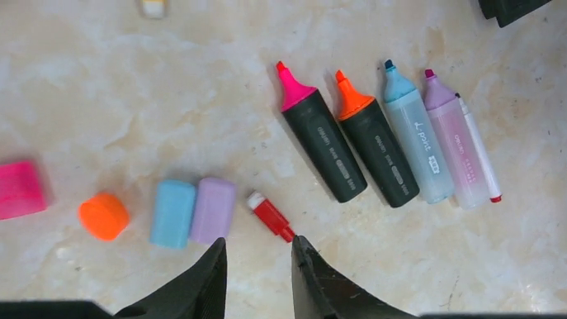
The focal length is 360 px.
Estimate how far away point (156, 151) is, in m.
0.224
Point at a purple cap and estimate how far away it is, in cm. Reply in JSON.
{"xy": [215, 202], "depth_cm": 21.8}
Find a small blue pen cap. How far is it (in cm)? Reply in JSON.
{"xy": [174, 206], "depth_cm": 21.4}
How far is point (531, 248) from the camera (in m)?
0.283
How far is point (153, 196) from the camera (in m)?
0.228
